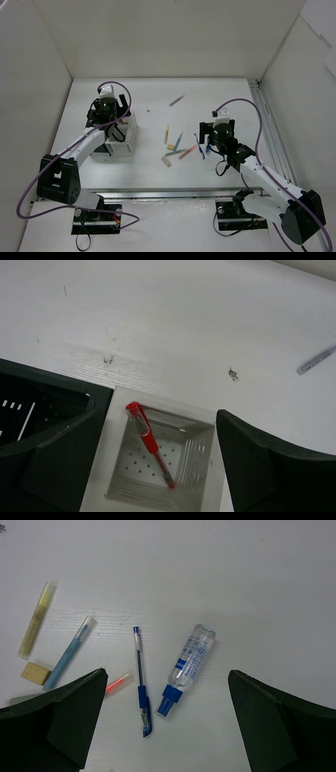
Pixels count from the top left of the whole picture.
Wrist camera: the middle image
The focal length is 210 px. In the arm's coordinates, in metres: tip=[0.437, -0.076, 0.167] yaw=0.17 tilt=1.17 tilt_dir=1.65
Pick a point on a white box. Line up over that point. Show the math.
White box: at (118, 417)
Going straight down, the gripper lands at: (140, 430)
Error right in the picture ~ -0.028 m
Error up in the picture ~ -0.002 m
Picture right, in the arm's axes = (cos(yaw), sin(yaw)) = (cos(0.17), sin(0.17)) = (0.986, 0.169)
Picture up, in the arm's axes = (-sin(yaw), cos(yaw)) = (-0.169, 0.986)
Move = error right * picture right + error up * picture up = -0.028 * (0.986, 0.169) + (-0.002) * (-0.169, 0.986) = (-0.027, -0.007) m
Target = tip + move = (0.437, -0.076) + (-0.027, -0.007) = (0.410, -0.083) m
Length of the move = sqrt((-0.027)**2 + (-0.007)**2) = 0.028 m
Lined up already (within 0.02 m)? 0.028 >= 0.02, so no
